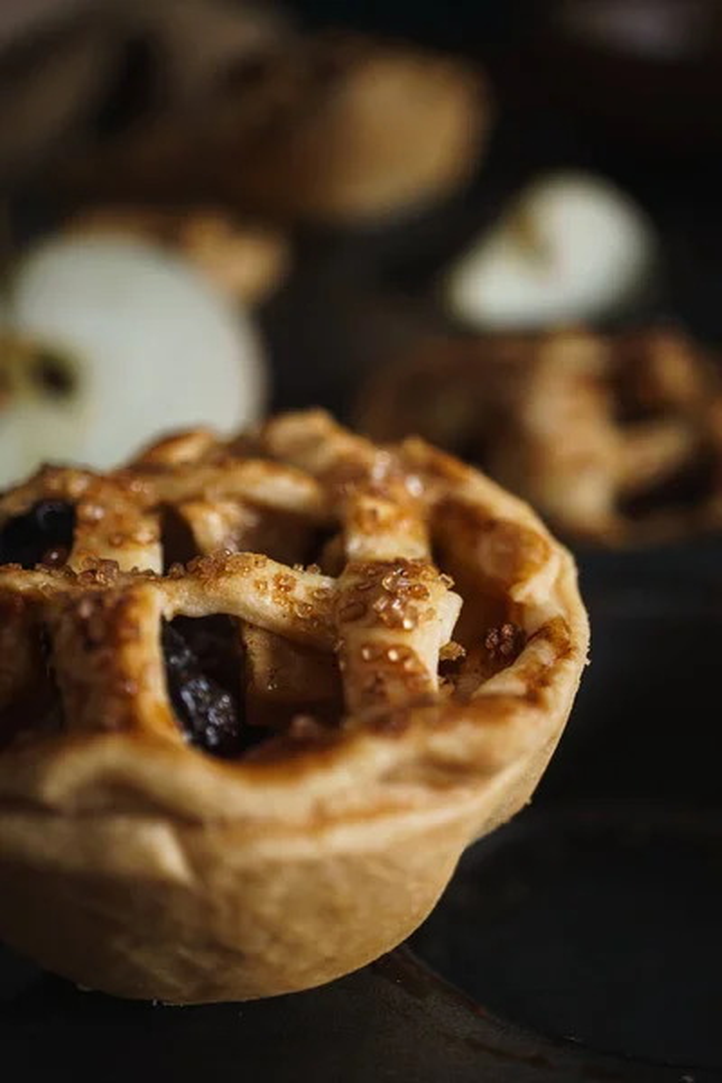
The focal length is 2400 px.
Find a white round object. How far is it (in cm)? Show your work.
Location: (556, 257)
Edge pixels: (448, 300), (647, 221)
Span in the image = √((647 − 448)² + (300 − 221)²) = 214 px
Actual span ≈ 3.9 cm
Distance from the camera = focal length × actual span / span in the image = 2400 × 3.9 / 214 = 43.7 cm
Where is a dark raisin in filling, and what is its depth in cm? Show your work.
Location: (208, 684)
Edge pixels: (190, 618), (228, 757)
Span in the image = √((228 − 190)² + (757 − 618)²) = 144 px
Actual span ≈ 1.5 cm
Distance from the camera = focal length × actual span / span in the image = 2400 × 1.5 / 144 = 25.0 cm
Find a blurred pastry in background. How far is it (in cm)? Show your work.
Location: (307, 134)
Edge pixels: (62, 170), (491, 112)
Span in the image = √((491 − 62)² + (170 − 112)²) = 433 px
Actual span ≈ 8.4 cm
Distance from the camera = focal length × actual span / span in the image = 2400 × 8.4 / 433 = 46.6 cm
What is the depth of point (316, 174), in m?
0.466
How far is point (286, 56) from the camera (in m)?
0.471
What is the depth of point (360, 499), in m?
0.270
